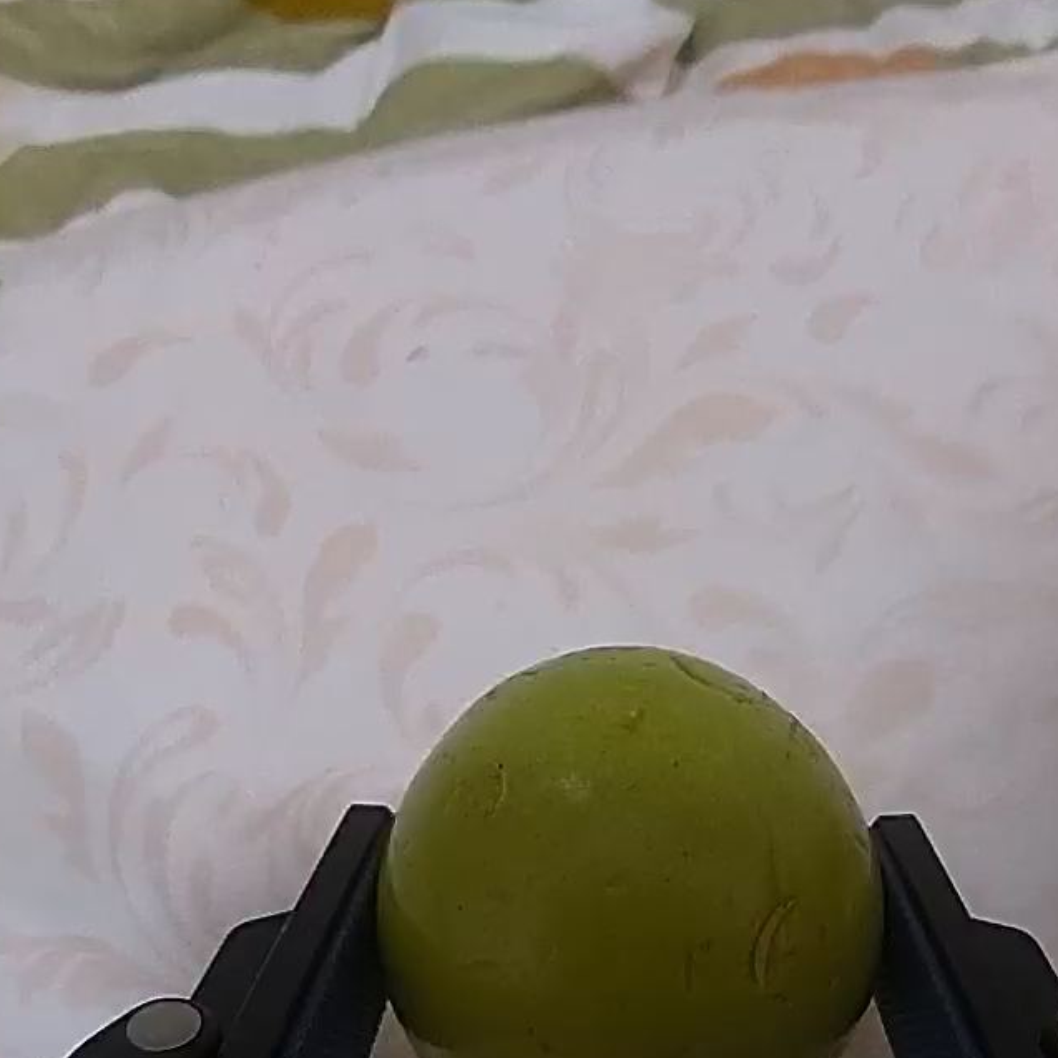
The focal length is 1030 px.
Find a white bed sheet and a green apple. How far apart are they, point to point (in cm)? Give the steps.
White bed sheet: pixel (578, 387), depth ~ 19.8 cm
Green apple: pixel (631, 886), depth ~ 8.6 cm
Difference in the image plane ~ 6.4 cm
Depth difference = 19.8 - 8.6 = 11.2 cm
Total distance = sqrt(difference in the image plane**2 + depth difference**2) = sqrt(6.4**2 + 11.2**2) = 12.9 cm
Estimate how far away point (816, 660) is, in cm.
18.1
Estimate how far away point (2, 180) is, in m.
0.431
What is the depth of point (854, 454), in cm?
20.1
